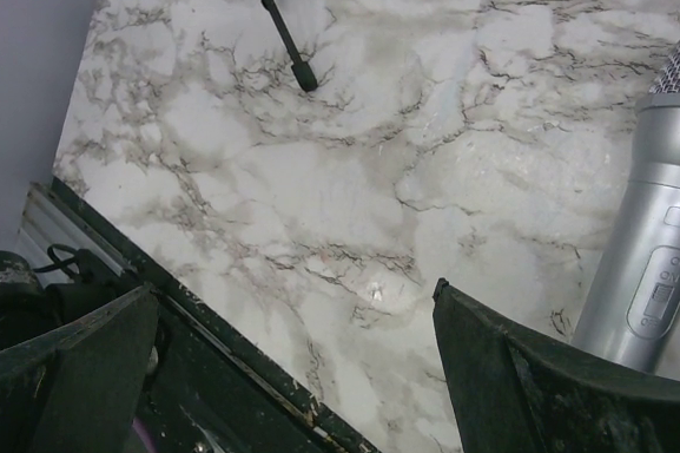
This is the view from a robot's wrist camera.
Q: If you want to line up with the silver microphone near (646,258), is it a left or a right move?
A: Pretty sure it's right.
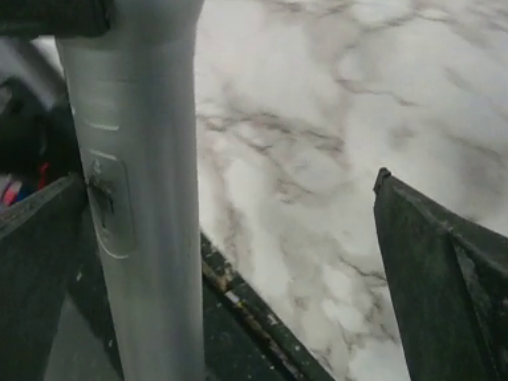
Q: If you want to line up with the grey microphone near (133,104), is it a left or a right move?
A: Pretty sure it's left.
